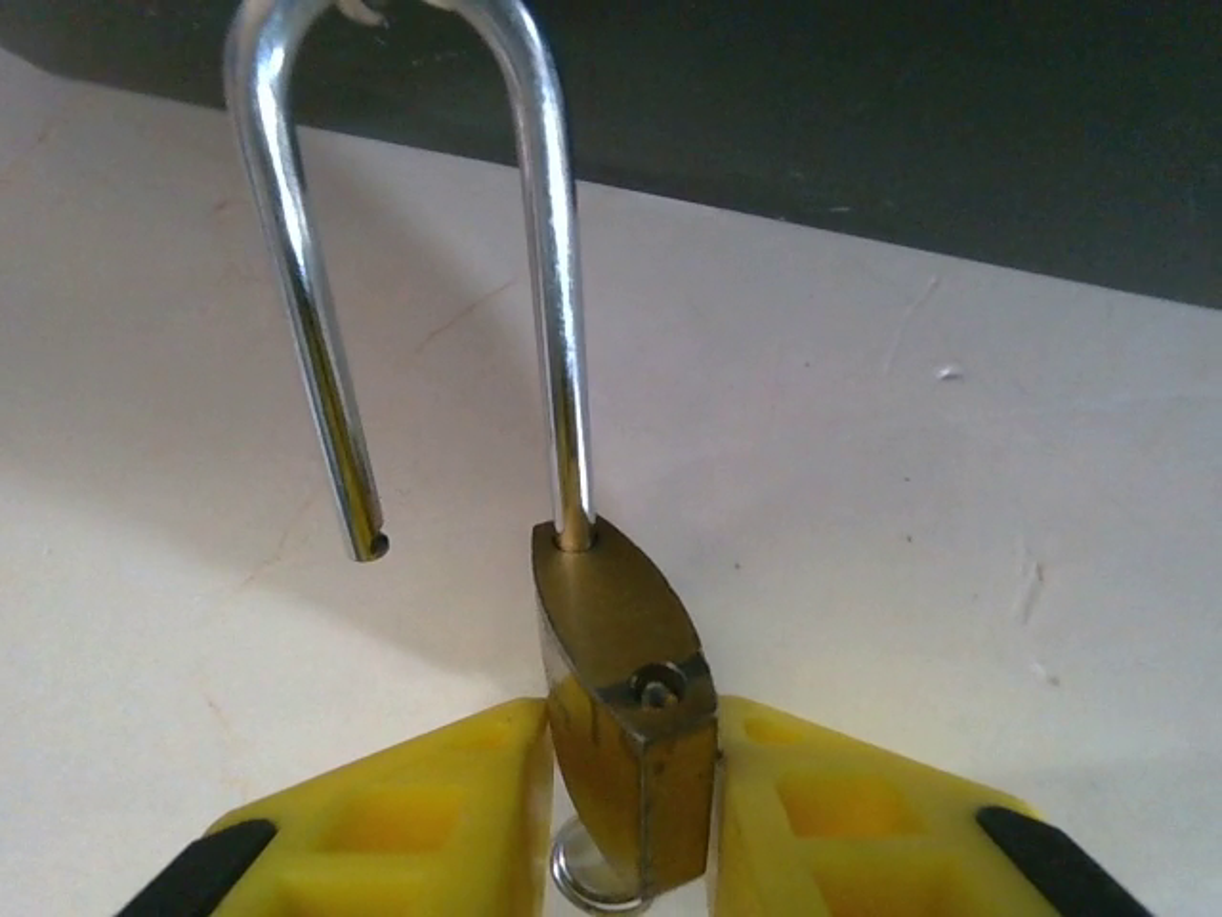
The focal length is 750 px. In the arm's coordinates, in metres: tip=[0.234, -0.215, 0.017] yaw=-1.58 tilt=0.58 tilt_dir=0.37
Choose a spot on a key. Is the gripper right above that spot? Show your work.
Key: at (589, 879)
Where the gripper would land: (624, 737)
Offset right in the image ≈ -0.005 m
Offset up in the image ≈ -0.018 m
Image right, in the arm's axes = (cos(yaw), sin(yaw)) = (cos(-1.58), sin(-1.58)) = (-0.009, -1.000)
Image up, in the arm's axes = (-sin(yaw), cos(yaw)) = (1.000, -0.009)
Move = offset right × image right + offset up × image up = -0.005 × (-0.009, -1.000) + (-0.018) × (1.000, -0.009) = (-0.018, 0.005) m
Target = tip + move = (0.234, -0.215) + (-0.018, 0.005) = (0.216, -0.210) m
Length of the move = √((-0.018)² + 0.005²) = 0.019 m
Lined up (within 0.02 m)? 0.019 < 0.02, so yes
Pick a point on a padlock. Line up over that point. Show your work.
Padlock: at (629, 658)
Where the gripper would land: (624, 737)
Offset right in the image ≈ 0.005 m
Offset up in the image ≈ 0.014 m
Image right, in the arm's axes = (cos(yaw), sin(yaw)) = (cos(-1.58), sin(-1.58)) = (-0.009, -1.000)
Image up, in the arm's axes = (-sin(yaw), cos(yaw)) = (1.000, -0.009)
Move = offset right × image right + offset up × image up = 0.005 × (-0.009, -1.000) + 0.014 × (1.000, -0.009) = (0.014, -0.005) m
Target = tip + move = (0.234, -0.215) + (0.014, -0.005) = (0.248, -0.220) m
Length of the move = √(0.014² + (-0.005)²) = 0.015 m
Lined up already (within 0.02 m)? 0.015 < 0.02, so yes
